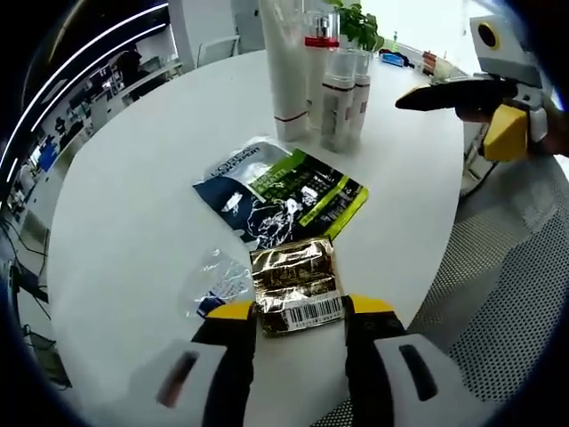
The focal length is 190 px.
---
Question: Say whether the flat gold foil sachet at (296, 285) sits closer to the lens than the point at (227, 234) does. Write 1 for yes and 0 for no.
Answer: 1

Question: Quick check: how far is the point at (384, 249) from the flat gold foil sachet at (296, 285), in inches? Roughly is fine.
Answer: about 3 inches

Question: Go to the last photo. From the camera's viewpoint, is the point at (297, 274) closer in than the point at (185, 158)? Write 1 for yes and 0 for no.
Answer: 1

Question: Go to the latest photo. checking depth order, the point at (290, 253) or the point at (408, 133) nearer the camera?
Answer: the point at (290, 253)

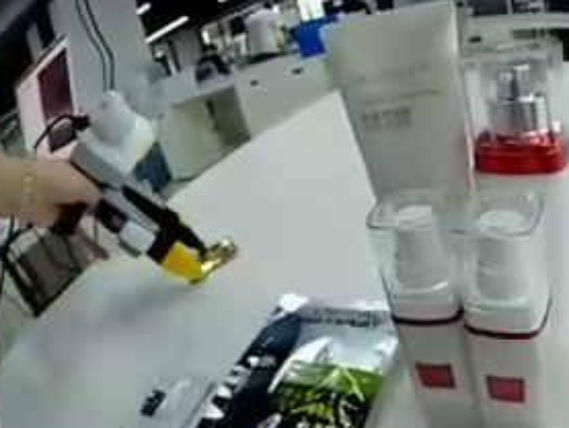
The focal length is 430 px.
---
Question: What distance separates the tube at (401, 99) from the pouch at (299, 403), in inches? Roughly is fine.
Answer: about 7 inches

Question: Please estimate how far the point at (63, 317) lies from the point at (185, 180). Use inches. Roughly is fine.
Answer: about 137 inches

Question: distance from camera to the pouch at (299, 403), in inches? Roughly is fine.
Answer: about 9 inches

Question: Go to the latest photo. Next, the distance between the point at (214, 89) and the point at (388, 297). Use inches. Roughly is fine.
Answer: about 136 inches

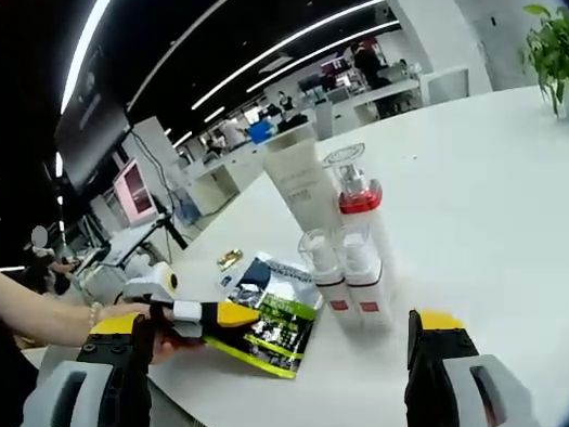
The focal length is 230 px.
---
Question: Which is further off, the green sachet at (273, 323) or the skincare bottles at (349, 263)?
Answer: the green sachet

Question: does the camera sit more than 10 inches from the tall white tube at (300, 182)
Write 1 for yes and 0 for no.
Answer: 0

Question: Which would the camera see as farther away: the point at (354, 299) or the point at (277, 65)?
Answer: the point at (277, 65)

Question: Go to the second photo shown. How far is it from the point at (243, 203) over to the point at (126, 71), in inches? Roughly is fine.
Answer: about 162 inches

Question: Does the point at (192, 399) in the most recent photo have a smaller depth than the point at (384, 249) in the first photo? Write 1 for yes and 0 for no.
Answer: 0

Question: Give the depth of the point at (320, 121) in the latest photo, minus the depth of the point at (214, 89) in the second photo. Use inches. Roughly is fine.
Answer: -47 inches

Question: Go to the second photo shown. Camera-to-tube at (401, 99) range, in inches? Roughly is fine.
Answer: about 7 inches

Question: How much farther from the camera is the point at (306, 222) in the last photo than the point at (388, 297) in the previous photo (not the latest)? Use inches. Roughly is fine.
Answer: 3 inches

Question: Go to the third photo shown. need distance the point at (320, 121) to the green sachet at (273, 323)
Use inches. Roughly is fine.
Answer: about 88 inches

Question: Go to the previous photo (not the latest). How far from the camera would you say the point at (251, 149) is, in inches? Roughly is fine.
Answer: about 35 inches

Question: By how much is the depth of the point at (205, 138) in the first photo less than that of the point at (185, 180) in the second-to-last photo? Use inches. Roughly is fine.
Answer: 145 inches

